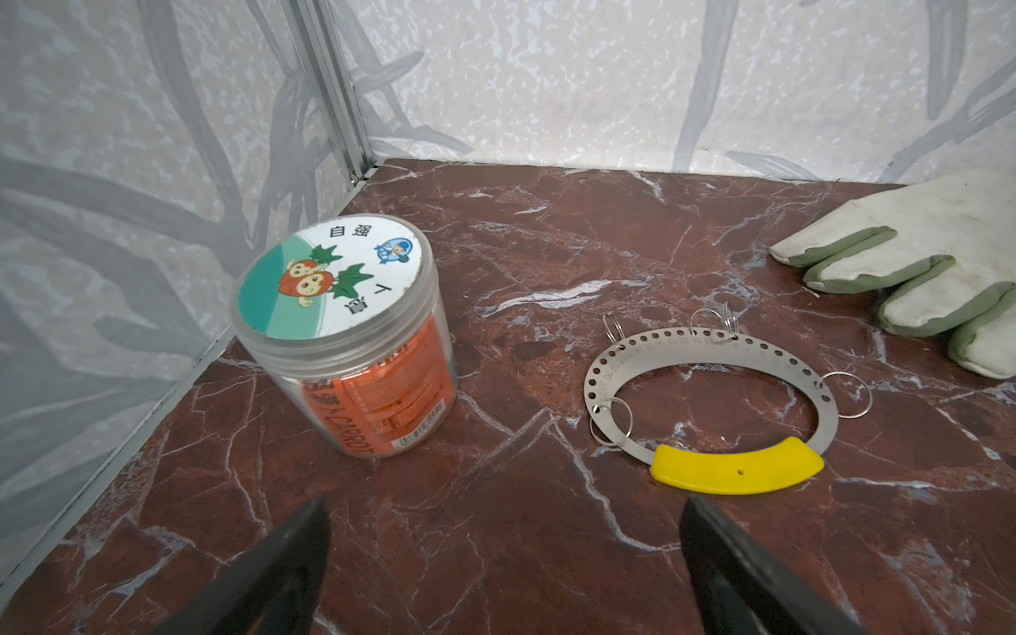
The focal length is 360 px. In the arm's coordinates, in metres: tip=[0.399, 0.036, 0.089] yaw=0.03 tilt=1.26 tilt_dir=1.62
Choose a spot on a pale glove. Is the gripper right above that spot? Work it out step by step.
Pale glove: at (929, 234)
Where the gripper would land: (512, 589)
Gap right in the image ≈ 0.313 m
Gap up in the image ≈ 0.191 m
Image right, in the arm's axes = (cos(yaw), sin(yaw)) = (cos(0.03), sin(0.03)) = (1.000, 0.030)
Image up, in the arm's axes = (-sin(yaw), cos(yaw)) = (-0.030, 1.000)
Move = gap right × image right + gap up × image up = 0.313 × (1.000, 0.030) + 0.191 × (-0.030, 1.000) = (0.307, 0.200) m
New position = tip + move = (0.399, 0.036) + (0.307, 0.200) = (0.706, 0.236) m
Distance to move = √(0.307² + 0.200²) = 0.366 m
Lined up (within 0.02 m)? 0.366 ≥ 0.02, so no
